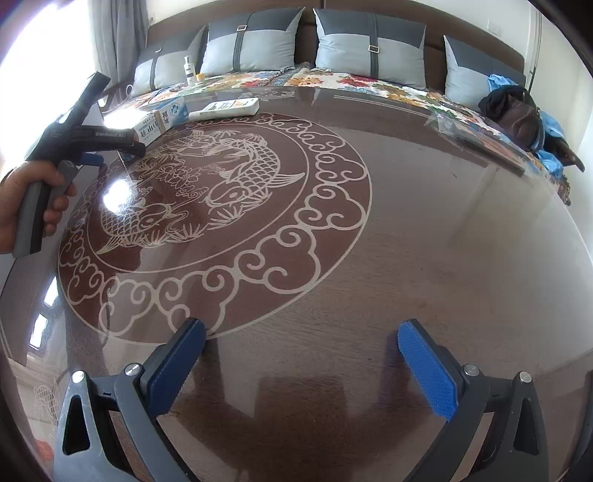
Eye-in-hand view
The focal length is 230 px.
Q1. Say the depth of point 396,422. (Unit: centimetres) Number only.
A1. 8.4

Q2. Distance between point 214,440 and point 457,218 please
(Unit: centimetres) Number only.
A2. 23.4

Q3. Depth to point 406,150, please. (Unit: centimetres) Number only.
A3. 22.8

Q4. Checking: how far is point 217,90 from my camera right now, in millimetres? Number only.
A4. 418

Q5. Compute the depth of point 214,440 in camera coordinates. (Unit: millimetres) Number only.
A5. 78

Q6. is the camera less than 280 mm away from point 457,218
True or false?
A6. true

